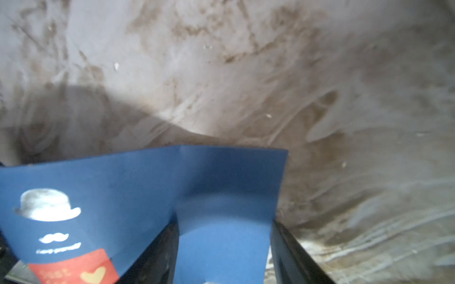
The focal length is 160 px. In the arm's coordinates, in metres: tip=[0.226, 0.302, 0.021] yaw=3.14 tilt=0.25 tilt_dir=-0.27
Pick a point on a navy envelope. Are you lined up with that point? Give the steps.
Navy envelope: pixel (215, 186)
Going straight down, the gripper lands at: (225, 232)
Offset right in the picture ≈ -0.006 m
Offset up in the picture ≈ 0.029 m
Picture right, in the arm's axes = (cos(yaw), sin(yaw)) = (cos(3.14), sin(3.14)) = (-1.000, 0.002)
Picture up, in the arm's axes = (-sin(yaw), cos(yaw)) = (-0.002, -1.000)
Move = offset right · picture right + offset up · picture up = -0.006 · (-1.000, 0.002) + 0.029 · (-0.002, -1.000) = (0.006, -0.029) m
Target = tip + move = (0.226, 0.302) + (0.006, -0.029) = (0.232, 0.273) m
Length of the move = √(0.006² + (-0.029)²) = 0.030 m
Lined up (within 0.02 m)? 0.030 ≥ 0.02, so no
